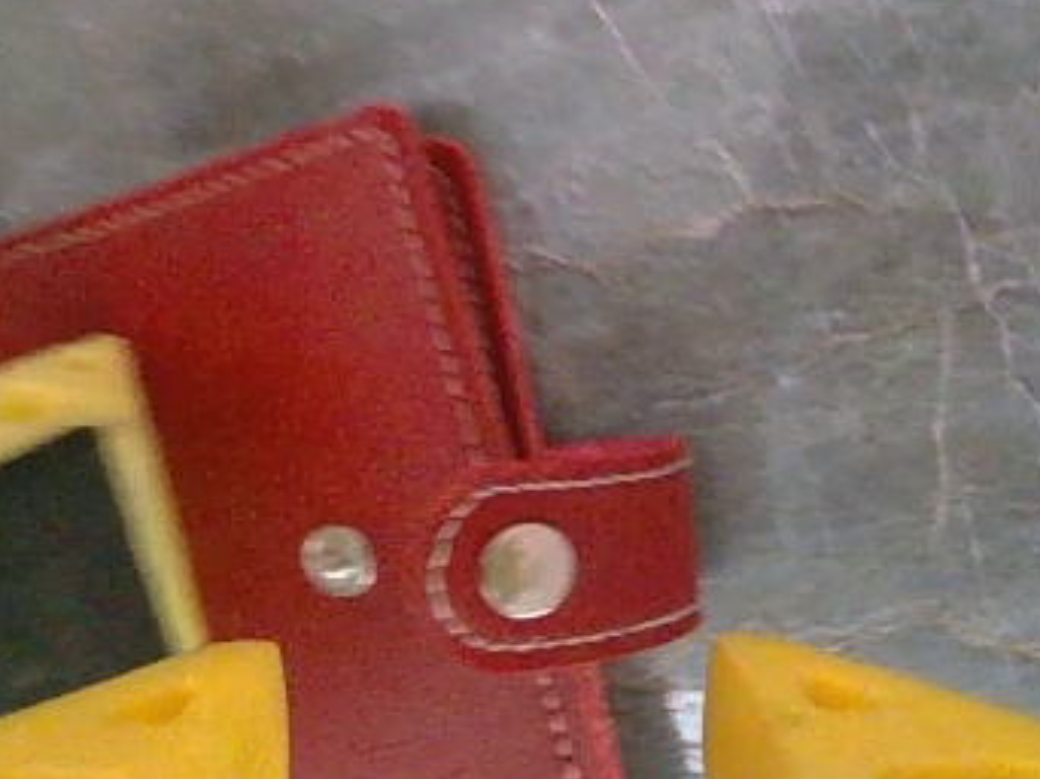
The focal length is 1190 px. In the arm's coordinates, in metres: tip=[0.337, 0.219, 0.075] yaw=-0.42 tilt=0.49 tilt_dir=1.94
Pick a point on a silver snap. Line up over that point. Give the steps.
Silver snap: pixel (524, 558)
Where the gripper would land: (602, 549)
Gap right in the image ≈ -0.007 m
Gap up in the image ≈ -0.001 m
Image right, in the arm's axes = (cos(yaw), sin(yaw)) = (cos(-0.42), sin(-0.42)) = (0.913, -0.408)
Image up, in the arm's axes = (-sin(yaw), cos(yaw)) = (0.408, 0.913)
Move = gap right × image right + gap up × image up = -0.007 × (0.913, -0.408) + (-0.001) × (0.408, 0.913) = (-0.007, 0.002) m
New position = tip + move = (0.337, 0.219) + (-0.007, 0.002) = (0.330, 0.221) m
Length of the move = √((-0.007)² + 0.002²) = 0.007 m
Lined up to begin with (within 0.02 m)? 0.007 < 0.02, so yes
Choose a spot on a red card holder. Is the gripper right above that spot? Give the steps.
Red card holder: pixel (308, 290)
Where the gripper would land: (602, 549)
Gap right in the image ≈ -0.039 m
Gap up in the image ≈ 0.023 m
Image right, in the arm's axes = (cos(yaw), sin(yaw)) = (cos(-0.42), sin(-0.42)) = (0.913, -0.408)
Image up, in the arm's axes = (-sin(yaw), cos(yaw)) = (0.408, 0.913)
Move = gap right × image right + gap up × image up = -0.039 × (0.913, -0.408) + 0.023 × (0.408, 0.913) = (-0.026, 0.037) m
New position = tip + move = (0.337, 0.219) + (-0.026, 0.037) = (0.311, 0.256) m
Length of the move = √((-0.026)² + 0.037²) = 0.045 m
Lined up (within 0.02 m)? 0.045 ≥ 0.02, so no
